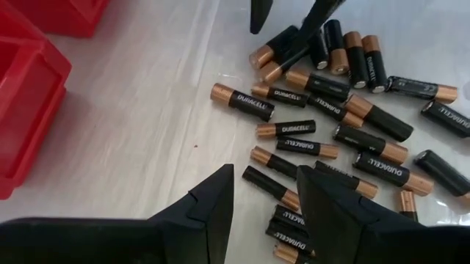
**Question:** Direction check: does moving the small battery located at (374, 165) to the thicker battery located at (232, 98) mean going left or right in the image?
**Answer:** Left

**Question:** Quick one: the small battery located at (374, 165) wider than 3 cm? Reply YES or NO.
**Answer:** NO

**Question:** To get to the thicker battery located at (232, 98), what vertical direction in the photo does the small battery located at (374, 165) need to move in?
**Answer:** Up

